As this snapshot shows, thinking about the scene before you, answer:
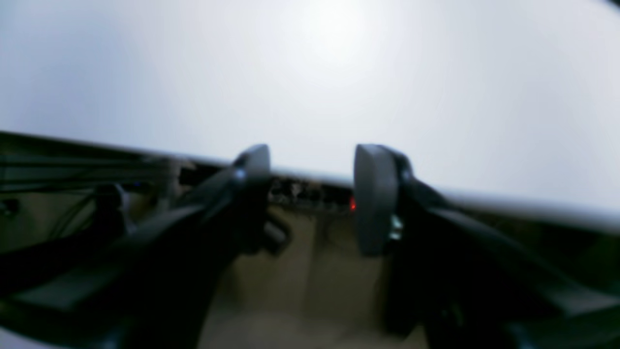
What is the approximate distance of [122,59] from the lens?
167 mm

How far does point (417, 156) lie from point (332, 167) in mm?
47

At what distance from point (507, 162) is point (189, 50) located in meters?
0.195

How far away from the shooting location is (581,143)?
0.135 m

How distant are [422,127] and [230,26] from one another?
5.06 inches

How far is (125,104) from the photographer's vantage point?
0.546ft

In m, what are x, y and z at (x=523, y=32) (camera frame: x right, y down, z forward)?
(0.112, -0.078, 0.139)

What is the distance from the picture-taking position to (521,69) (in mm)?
139

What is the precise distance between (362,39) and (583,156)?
0.435 feet

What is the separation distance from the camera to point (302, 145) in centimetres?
15.2

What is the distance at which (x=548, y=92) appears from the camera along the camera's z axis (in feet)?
0.450

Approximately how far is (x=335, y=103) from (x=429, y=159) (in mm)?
61

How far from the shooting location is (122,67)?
6.58 inches

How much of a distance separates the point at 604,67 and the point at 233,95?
7.98 inches

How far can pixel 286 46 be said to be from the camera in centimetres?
15.5

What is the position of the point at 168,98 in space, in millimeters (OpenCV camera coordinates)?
(-92, -50, 164)

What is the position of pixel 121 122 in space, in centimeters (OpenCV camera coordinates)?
(-12.4, -3.5, 16.8)

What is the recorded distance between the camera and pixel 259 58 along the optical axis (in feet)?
0.514
